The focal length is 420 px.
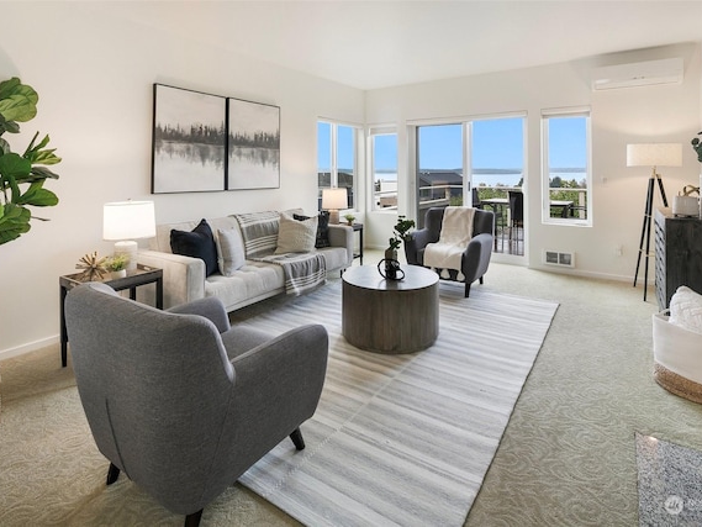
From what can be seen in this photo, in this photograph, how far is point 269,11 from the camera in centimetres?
355

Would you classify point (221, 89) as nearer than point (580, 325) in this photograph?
No

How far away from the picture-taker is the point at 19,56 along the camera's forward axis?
3.04 m

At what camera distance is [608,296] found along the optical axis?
14.5ft

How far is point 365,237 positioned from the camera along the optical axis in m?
7.46

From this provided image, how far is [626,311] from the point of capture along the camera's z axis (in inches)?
155

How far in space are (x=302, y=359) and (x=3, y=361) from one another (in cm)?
266

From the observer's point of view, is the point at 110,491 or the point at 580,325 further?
the point at 580,325

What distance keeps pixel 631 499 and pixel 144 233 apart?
11.1 feet

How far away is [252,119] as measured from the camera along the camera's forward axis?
191 inches

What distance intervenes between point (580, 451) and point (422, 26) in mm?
3716

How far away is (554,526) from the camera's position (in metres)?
1.53

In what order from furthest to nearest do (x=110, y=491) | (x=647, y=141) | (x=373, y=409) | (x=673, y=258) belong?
(x=647, y=141) > (x=673, y=258) > (x=373, y=409) > (x=110, y=491)

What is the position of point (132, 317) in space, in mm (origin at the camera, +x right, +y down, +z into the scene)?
(-666, 166, 1298)

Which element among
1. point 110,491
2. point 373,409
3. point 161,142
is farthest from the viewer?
point 161,142

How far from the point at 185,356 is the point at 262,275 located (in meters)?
2.66

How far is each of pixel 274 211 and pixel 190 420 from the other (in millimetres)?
3970

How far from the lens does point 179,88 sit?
4106 mm

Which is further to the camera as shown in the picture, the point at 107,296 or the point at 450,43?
the point at 450,43

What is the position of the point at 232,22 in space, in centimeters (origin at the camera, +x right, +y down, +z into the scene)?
(-106, -216, 379)

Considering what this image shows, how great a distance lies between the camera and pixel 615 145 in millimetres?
4991

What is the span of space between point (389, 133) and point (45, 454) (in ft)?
20.3

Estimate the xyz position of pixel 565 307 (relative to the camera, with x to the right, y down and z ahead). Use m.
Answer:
(2.13, 0.44, 4.11)
